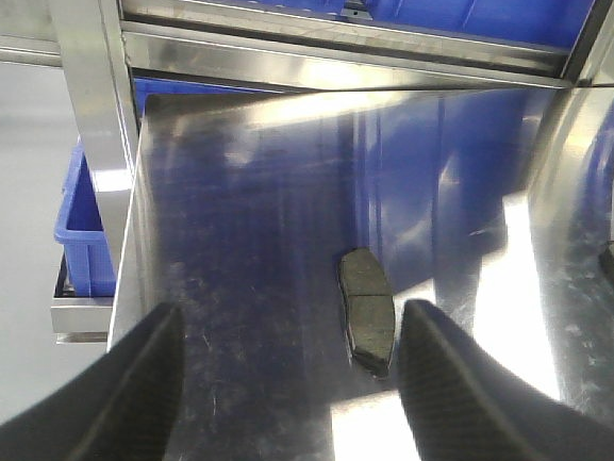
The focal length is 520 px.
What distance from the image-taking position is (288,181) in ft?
1.633

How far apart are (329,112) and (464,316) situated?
0.972 feet

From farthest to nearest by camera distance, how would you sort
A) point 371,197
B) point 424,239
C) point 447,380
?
1. point 371,197
2. point 424,239
3. point 447,380

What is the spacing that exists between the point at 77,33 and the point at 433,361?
0.540 metres

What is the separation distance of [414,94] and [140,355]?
1.986ft

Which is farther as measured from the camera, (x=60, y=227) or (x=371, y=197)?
(x=60, y=227)

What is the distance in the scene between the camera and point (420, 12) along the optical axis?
2.252 ft

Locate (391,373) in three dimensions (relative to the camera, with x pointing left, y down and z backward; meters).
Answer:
(-0.056, 0.094, -0.356)

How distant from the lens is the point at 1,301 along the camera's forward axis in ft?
4.119

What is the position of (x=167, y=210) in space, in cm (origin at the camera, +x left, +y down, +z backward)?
(12.2, -1.8, -45.5)

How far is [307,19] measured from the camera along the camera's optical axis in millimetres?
616

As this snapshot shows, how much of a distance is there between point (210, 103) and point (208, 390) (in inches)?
13.92

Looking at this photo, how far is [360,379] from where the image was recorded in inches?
13.82

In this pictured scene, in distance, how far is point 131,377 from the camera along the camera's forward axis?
84mm

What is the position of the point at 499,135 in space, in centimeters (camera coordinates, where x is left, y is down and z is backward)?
(-21.5, -10.6, -59.1)

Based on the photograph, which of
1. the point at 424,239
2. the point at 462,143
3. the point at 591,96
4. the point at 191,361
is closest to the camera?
the point at 191,361

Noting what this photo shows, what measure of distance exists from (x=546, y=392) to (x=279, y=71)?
430 millimetres

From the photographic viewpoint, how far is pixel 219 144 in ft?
1.751

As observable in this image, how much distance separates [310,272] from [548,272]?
19.6 cm

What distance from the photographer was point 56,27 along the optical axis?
511 millimetres

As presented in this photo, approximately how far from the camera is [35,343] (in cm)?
118.8

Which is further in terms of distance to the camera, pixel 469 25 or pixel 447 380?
pixel 469 25

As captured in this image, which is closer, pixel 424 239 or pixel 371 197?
pixel 424 239
